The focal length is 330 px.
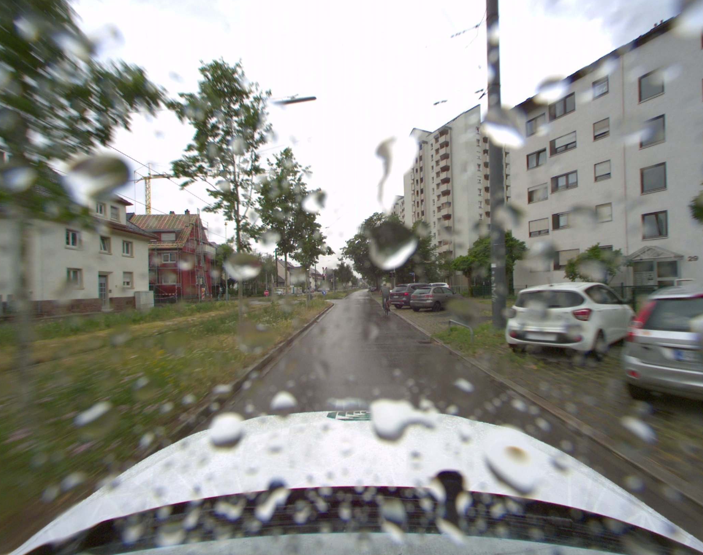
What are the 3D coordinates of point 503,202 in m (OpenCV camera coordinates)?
(4.68, -2.28, 10.27)

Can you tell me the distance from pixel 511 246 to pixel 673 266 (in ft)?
29.9

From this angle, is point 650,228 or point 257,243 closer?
point 257,243

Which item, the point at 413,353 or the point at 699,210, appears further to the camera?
the point at 699,210

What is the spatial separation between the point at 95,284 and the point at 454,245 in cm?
6312

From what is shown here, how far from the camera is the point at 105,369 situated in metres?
4.25

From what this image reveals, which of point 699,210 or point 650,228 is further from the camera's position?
point 650,228

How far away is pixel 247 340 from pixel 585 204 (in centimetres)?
2463

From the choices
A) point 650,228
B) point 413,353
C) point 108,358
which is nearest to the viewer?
point 108,358

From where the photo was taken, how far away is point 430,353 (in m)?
7.52

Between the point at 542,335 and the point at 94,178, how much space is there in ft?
24.3

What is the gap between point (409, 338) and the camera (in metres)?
9.69

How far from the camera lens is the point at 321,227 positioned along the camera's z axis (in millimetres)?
21011

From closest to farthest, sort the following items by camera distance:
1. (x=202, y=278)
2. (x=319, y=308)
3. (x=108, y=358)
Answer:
(x=108, y=358) < (x=319, y=308) < (x=202, y=278)

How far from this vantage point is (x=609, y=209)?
2168 centimetres

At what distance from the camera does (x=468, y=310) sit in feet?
58.6

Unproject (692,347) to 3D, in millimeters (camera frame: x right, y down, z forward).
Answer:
(3600, 736, 3485)

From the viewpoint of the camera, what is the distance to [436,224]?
254 feet

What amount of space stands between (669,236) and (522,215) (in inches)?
395

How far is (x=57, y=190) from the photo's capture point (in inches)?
119

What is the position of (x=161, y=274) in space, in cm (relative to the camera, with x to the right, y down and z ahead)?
(-2400, -27, 4151)

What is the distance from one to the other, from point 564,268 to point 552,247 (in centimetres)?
236

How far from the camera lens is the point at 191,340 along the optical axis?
815 cm
